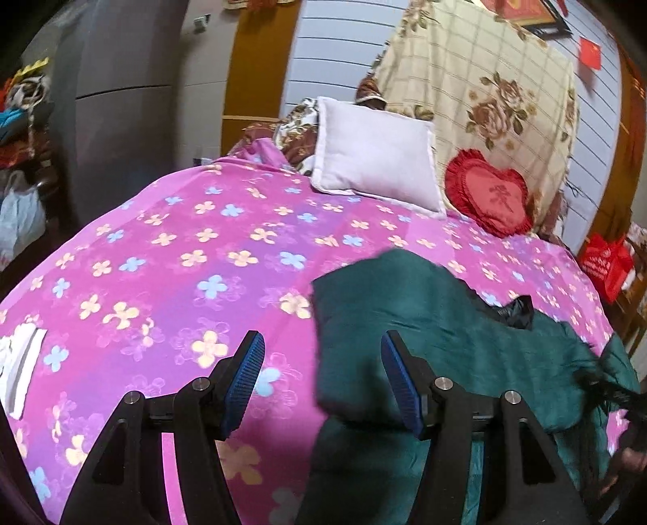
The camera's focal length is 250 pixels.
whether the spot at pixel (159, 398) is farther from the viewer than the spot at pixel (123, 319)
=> no
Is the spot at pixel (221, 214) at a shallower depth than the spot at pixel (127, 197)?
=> yes
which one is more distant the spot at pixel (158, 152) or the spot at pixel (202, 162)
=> the spot at pixel (202, 162)
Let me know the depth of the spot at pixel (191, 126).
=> 1142 mm
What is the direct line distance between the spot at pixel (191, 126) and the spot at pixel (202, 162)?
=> 255 mm
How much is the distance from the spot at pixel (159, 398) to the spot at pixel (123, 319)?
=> 227 mm
